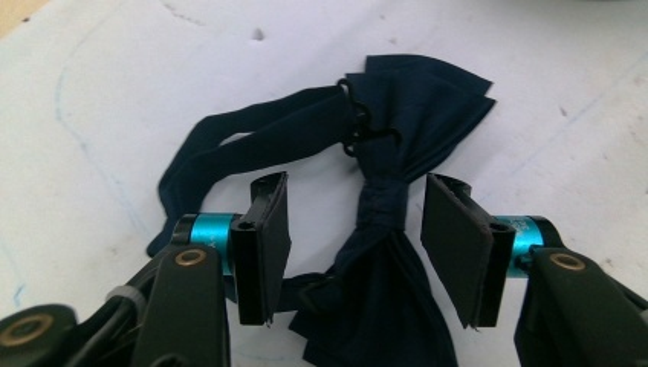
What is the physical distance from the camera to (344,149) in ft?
0.415

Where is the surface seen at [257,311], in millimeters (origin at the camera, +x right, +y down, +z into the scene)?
(-15, 28, 73)

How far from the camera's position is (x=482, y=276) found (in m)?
0.070

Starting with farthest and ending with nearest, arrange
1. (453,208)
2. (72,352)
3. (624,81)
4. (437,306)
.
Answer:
(624,81) → (437,306) → (453,208) → (72,352)

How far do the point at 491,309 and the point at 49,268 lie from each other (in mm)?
167

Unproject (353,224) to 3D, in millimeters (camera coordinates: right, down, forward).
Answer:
(11, 15, 126)

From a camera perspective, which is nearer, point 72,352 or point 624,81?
point 72,352

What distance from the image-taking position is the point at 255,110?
110mm

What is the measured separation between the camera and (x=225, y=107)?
143mm

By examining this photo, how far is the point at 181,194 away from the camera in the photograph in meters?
0.120

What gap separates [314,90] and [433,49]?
0.061 m

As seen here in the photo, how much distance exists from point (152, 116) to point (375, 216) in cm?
11.1

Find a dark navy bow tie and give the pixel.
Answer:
[413,98]

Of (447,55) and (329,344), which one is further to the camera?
(447,55)

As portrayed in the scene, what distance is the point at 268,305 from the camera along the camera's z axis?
7.5 cm

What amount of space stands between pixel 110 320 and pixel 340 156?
9.4 cm

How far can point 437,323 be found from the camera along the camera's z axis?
94 mm

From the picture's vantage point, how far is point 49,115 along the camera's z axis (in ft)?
0.505
